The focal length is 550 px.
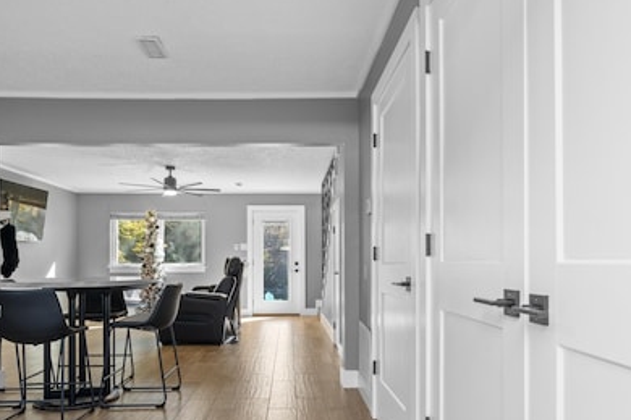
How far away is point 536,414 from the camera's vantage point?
48.5 inches

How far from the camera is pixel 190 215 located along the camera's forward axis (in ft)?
33.2

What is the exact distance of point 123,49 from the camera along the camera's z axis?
140 inches

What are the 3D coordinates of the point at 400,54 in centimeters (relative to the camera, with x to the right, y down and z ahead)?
(41, -74, 271)

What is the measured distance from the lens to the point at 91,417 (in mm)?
3341

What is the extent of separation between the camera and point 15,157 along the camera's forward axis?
697 centimetres

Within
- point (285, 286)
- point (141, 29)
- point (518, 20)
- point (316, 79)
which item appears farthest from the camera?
point (285, 286)

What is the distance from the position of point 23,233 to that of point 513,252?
822 centimetres

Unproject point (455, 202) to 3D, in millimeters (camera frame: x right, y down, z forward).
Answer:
(477, -21, 1886)

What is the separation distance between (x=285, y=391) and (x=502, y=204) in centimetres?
299

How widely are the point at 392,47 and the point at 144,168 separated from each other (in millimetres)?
5529

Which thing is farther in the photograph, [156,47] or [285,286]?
[285,286]

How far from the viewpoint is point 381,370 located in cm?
319

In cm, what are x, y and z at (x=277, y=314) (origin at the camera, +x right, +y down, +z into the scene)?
(-70, 194, 993)

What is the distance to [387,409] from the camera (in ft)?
9.63

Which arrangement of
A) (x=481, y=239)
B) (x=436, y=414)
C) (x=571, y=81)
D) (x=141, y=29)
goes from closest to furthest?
(x=571, y=81) < (x=481, y=239) < (x=436, y=414) < (x=141, y=29)

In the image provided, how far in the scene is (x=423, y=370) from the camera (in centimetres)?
220

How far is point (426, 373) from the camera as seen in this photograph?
216cm

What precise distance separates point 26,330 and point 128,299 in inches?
237

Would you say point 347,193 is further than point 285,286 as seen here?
No

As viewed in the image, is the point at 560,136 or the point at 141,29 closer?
the point at 560,136

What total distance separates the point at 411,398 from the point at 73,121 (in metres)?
3.47

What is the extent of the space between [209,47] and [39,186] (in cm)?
637
